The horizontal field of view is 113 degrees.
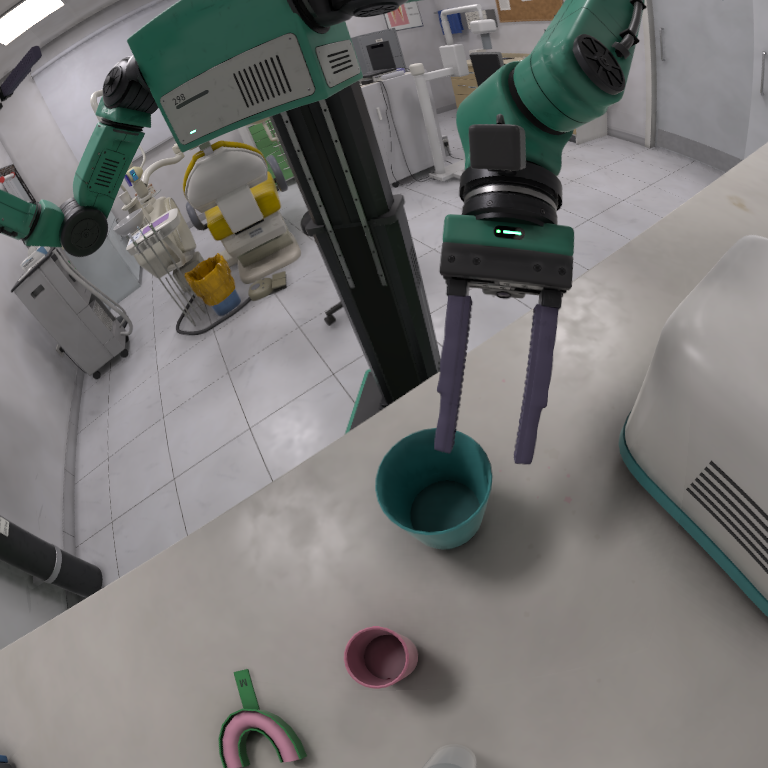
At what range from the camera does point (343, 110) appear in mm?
530

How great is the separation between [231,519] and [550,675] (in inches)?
12.70

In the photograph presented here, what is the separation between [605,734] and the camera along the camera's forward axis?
16.4 cm

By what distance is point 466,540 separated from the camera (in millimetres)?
287

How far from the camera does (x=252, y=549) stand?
1.096ft

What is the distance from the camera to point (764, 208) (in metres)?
0.455

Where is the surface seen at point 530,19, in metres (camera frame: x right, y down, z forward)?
(1.499, -3.729, 2.544)

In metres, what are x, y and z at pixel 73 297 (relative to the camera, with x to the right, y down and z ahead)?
(-2.007, -0.559, 1.922)

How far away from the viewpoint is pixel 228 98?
375 millimetres

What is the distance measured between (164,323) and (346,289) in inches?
88.57

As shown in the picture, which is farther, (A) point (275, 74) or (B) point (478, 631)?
(A) point (275, 74)

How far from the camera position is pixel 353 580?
0.970 feet

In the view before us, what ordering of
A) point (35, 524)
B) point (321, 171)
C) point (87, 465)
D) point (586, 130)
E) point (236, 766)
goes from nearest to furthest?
point (236, 766)
point (321, 171)
point (35, 524)
point (87, 465)
point (586, 130)

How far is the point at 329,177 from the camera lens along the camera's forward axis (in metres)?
0.638

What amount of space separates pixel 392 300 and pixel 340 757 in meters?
0.805

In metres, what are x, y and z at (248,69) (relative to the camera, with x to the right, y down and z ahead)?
(-0.162, -0.377, 0.341)

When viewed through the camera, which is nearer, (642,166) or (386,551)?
(386,551)

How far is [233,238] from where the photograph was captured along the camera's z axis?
2.209 metres

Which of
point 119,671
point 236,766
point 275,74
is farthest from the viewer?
point 275,74

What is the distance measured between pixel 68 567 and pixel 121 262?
9.292ft

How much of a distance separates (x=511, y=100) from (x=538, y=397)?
188 millimetres

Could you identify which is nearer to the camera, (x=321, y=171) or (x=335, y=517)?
(x=335, y=517)

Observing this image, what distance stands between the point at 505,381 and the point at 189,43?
56.2cm
